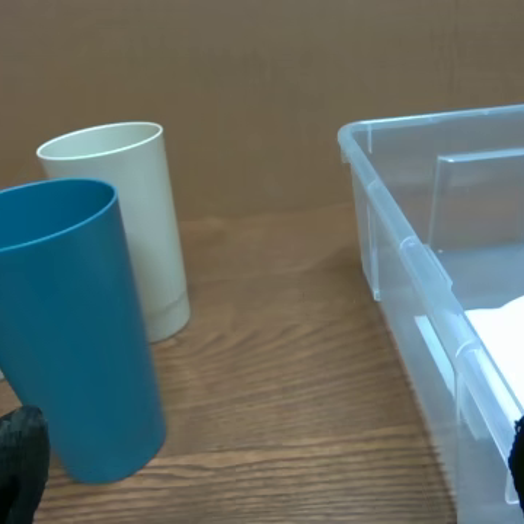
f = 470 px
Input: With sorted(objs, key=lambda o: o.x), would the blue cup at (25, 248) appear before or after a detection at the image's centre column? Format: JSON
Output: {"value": "before"}
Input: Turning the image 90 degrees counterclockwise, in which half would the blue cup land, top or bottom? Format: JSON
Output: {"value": "bottom"}
